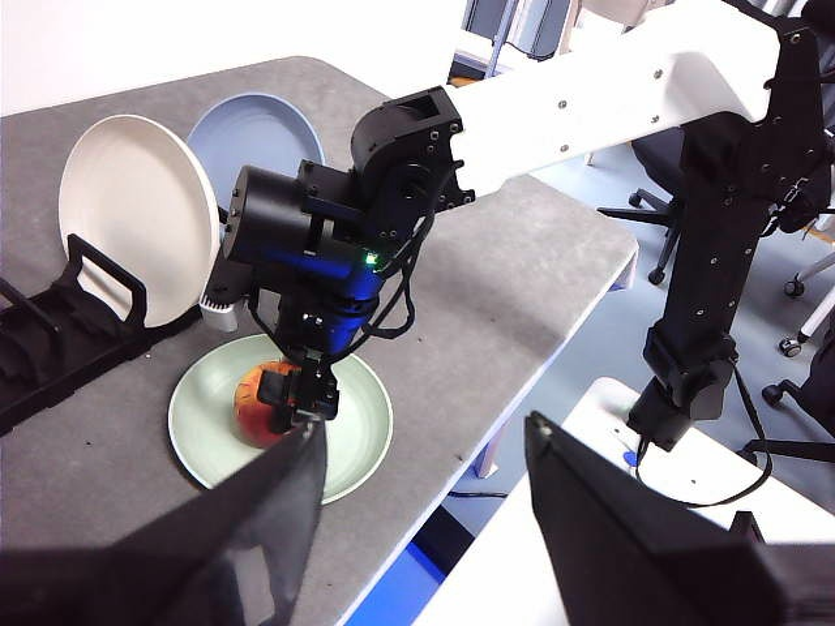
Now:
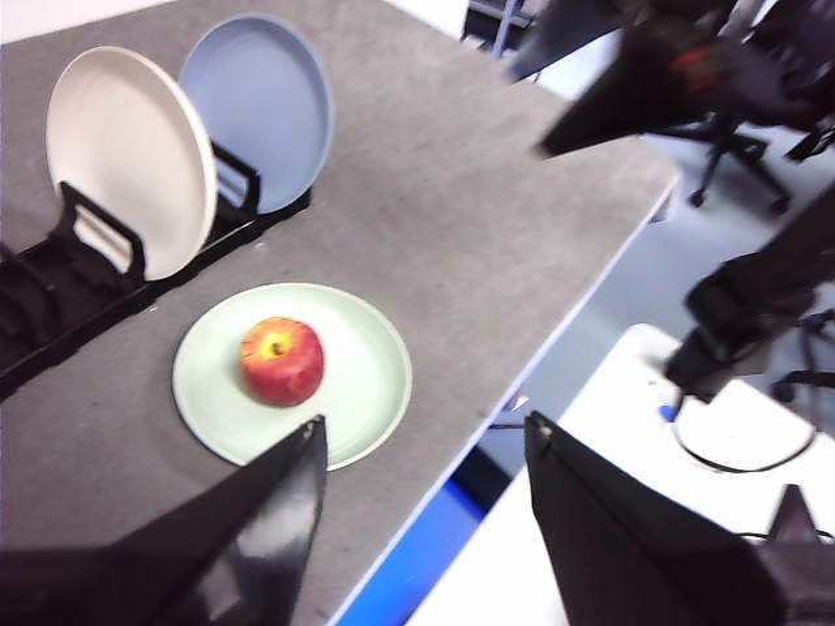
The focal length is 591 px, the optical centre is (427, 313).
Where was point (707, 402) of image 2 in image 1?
[668, 449]
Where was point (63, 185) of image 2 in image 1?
[71, 238]
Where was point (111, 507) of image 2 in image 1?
[102, 541]
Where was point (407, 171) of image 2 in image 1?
hidden
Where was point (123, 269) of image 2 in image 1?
[122, 316]
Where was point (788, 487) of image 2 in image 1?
[741, 513]
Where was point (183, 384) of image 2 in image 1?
[177, 425]
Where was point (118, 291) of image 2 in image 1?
[117, 337]
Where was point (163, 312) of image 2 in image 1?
[158, 359]
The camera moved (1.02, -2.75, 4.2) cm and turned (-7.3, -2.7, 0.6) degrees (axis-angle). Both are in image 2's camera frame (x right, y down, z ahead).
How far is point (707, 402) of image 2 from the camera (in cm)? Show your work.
Match in image 1: (668, 449)
Lens distortion: small
Without the rotation = (668, 449) rotated by (7.3, 2.7, -0.6) degrees = (697, 371)
Parallax in y = 371 - 402 = -31 px
Pixels from centre = 371 - 313 = 58 px
Depth = (focal length × move down - pixels from centre × move ahead) / parallax = (591 × (-2.75) - 58 × 4.2) / (-31) = (-1625.25 - 243.6) / (-31) = -1868.85 / (-31) = 60.3 cm
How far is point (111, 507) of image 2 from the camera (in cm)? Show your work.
Match in image 1: (102, 541)
Lens distortion: small
Without the rotation = (102, 541) rotated by (7.3, 2.7, -0.6) degrees = (151, 457)
Parallax in y = 457 - 507 = -50 px
Pixels from centre = 457 - 313 = 144 px
Depth = (focal length × move down - pixels from centre × move ahead) / parallax = (591 × (-2.75) - 144 × 4.2) / (-50) = (-1625.25 - 604.8) / (-50) = -2230.05 / (-50) = 44.6 cm
